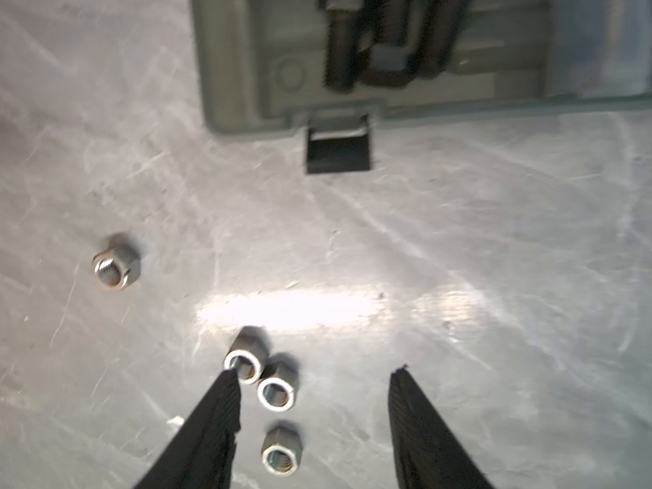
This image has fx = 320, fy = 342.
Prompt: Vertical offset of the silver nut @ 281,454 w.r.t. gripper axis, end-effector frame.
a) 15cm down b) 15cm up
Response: a

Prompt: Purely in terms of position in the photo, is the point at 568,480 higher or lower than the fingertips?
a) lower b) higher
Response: a

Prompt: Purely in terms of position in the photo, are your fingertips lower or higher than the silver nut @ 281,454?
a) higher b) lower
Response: a

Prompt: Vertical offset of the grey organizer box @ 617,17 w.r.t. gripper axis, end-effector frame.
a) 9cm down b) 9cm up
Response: b

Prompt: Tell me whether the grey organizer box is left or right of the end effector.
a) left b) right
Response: b

